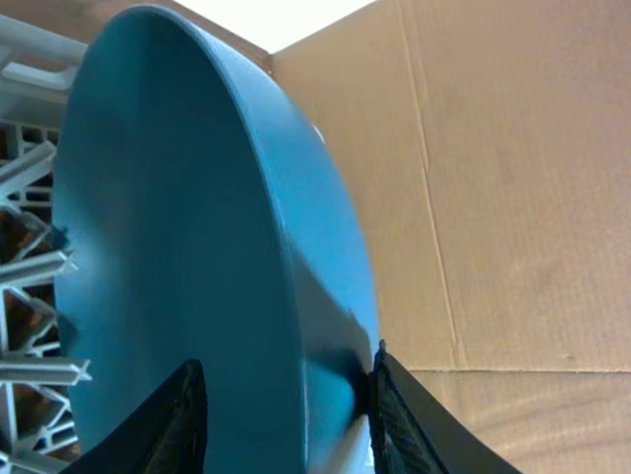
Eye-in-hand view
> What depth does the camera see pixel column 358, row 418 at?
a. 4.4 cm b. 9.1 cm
b. 9.1 cm
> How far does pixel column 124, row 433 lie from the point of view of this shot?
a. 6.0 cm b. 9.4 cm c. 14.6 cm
a. 6.0 cm
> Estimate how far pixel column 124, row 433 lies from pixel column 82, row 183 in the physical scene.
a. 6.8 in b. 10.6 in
a. 6.8 in
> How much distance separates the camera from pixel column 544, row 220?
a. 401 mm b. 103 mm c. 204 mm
a. 401 mm
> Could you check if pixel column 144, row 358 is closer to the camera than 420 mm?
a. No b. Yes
b. Yes
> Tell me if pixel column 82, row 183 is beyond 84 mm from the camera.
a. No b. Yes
b. Yes
